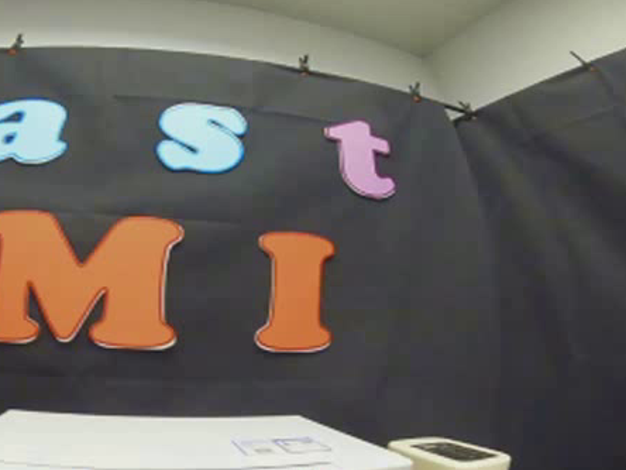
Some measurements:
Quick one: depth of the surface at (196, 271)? I'd say 0.746 metres.
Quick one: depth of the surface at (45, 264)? I'd say 0.621 metres.
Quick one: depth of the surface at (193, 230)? I'd say 0.756 metres.
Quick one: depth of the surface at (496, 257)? I'd say 1.022 metres.
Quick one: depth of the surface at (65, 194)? I'd say 0.674 metres.
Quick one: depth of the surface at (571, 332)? I'd say 0.860 metres.
